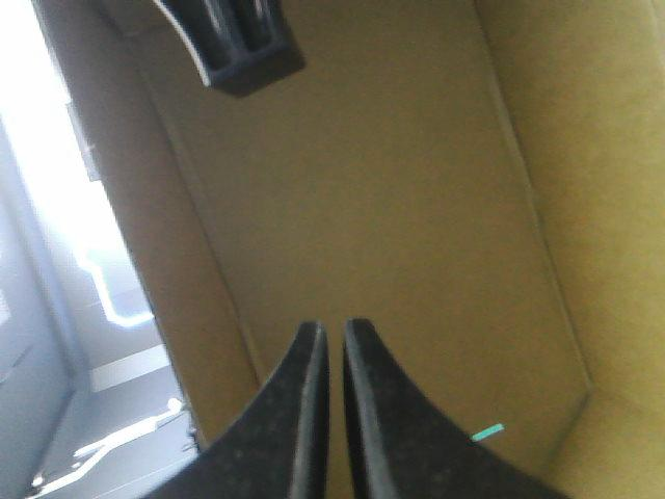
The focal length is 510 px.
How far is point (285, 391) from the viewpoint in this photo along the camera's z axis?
86 millimetres

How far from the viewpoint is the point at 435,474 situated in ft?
0.202

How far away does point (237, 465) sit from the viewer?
0.216 ft

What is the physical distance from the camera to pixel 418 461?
0.065 m

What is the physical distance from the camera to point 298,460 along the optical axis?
67 millimetres

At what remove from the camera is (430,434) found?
2.85 inches

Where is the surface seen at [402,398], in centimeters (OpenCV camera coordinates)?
(1.2, 2.8, 8.3)

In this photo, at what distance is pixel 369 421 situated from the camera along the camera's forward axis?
0.077 meters

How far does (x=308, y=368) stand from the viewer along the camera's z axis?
9.3cm

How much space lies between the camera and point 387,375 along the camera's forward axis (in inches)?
3.54

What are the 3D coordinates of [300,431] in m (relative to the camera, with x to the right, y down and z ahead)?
(-0.004, 0.030, 0.074)

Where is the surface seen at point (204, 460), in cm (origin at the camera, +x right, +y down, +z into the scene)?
(-1.6, 3.1, 6.8)
